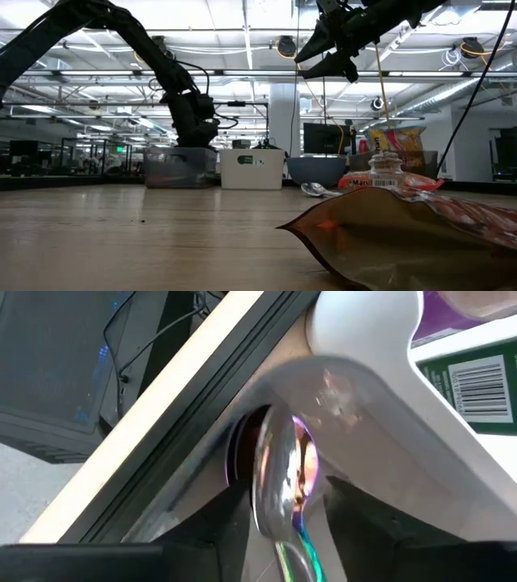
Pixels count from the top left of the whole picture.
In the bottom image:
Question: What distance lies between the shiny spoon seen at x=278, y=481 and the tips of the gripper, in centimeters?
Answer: roughly 0.4 cm

